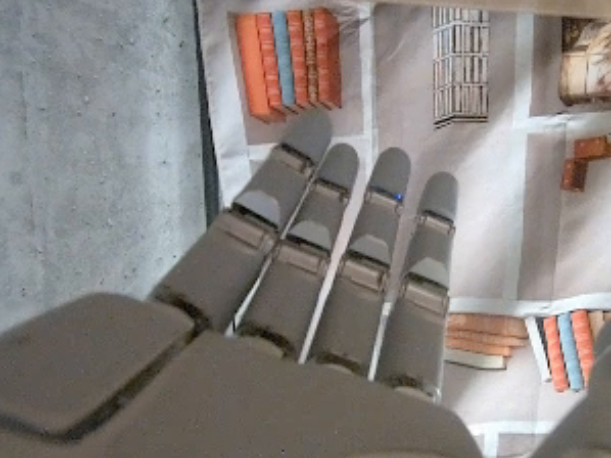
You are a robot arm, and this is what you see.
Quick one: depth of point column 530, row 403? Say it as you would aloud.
Fifty-three centimetres

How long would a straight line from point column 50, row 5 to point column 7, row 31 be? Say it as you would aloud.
Six centimetres

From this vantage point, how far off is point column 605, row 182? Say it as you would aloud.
Forty-six centimetres

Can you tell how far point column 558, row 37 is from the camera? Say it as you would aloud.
Forty-six centimetres

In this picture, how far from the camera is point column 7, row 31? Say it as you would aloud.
Forty-five centimetres

